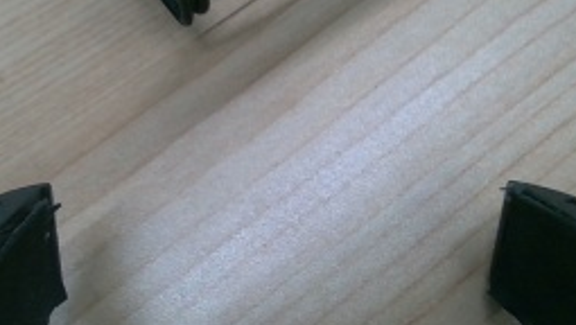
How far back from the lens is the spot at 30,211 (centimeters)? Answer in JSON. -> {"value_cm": 7.5}
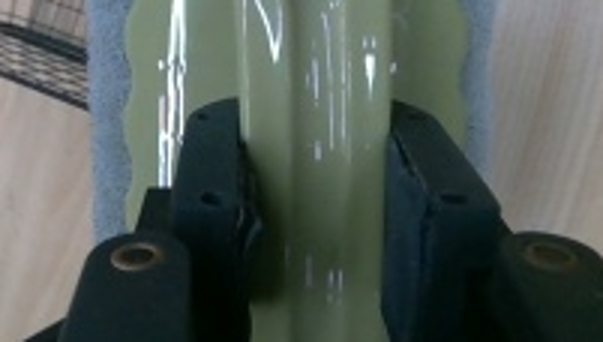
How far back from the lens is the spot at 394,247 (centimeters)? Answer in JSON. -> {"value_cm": 8.9}
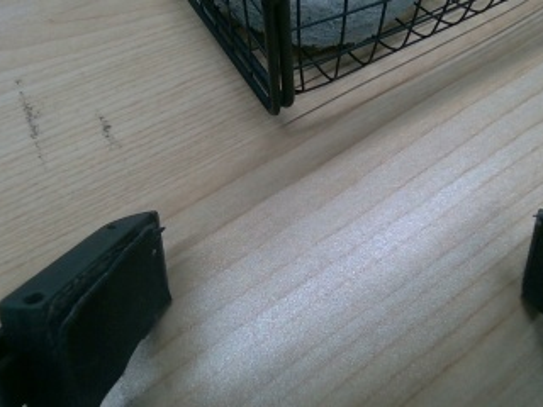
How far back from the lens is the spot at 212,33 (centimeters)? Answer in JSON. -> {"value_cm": 14.6}
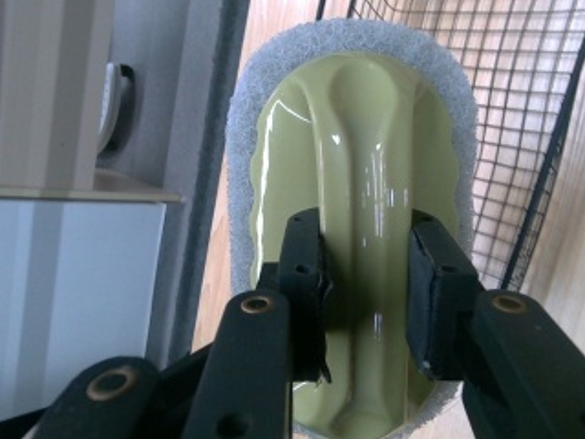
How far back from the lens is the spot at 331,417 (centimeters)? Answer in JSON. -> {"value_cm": 9.3}
